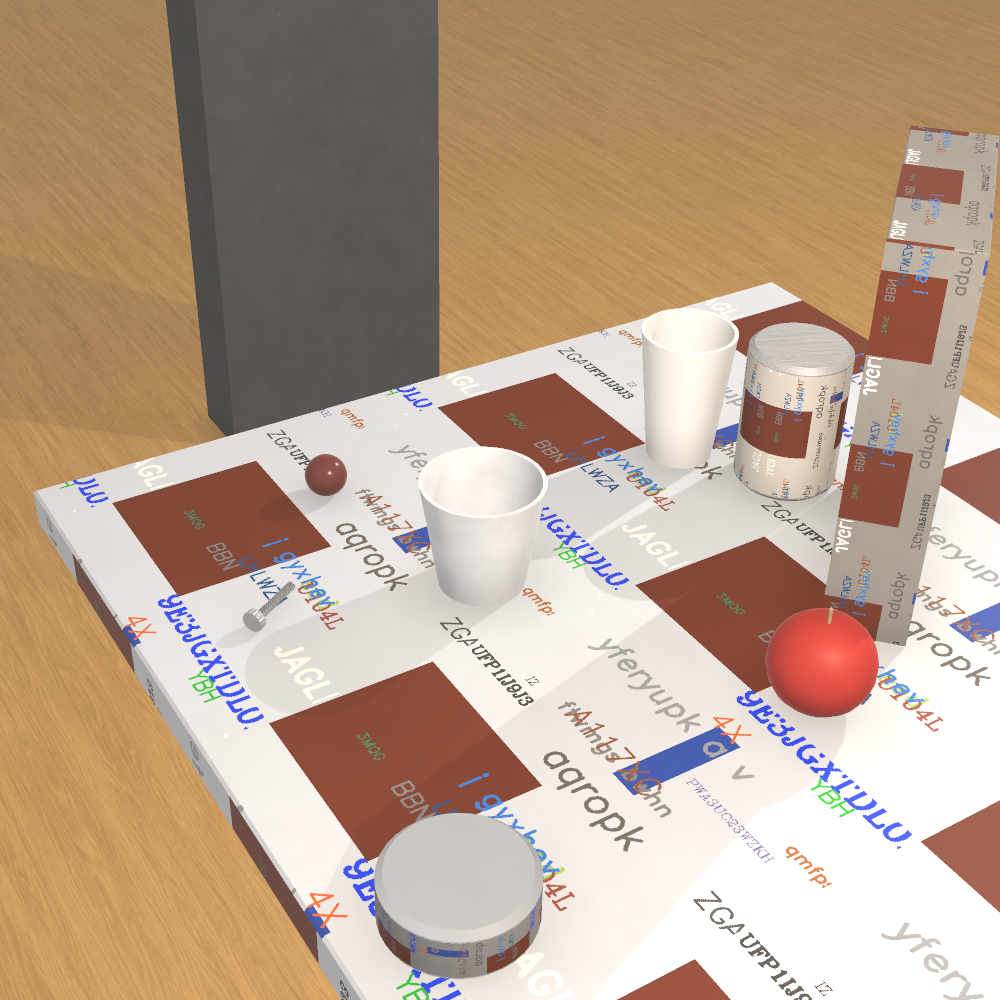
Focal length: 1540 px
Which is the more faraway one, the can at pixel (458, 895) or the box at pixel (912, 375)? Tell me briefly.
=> The box sits farther back.
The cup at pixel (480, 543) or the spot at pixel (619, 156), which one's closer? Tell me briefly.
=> Closer: the cup at pixel (480, 543)
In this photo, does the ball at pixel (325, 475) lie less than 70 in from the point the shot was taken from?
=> Yes.
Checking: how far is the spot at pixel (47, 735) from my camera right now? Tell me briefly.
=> I'd say 78.5 in.
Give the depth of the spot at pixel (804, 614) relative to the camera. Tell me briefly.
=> 35.8 in, roughly.
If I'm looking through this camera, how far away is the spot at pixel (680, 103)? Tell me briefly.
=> About 157.2 in from the camera.
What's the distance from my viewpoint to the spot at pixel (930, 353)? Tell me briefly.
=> 34.0 in.
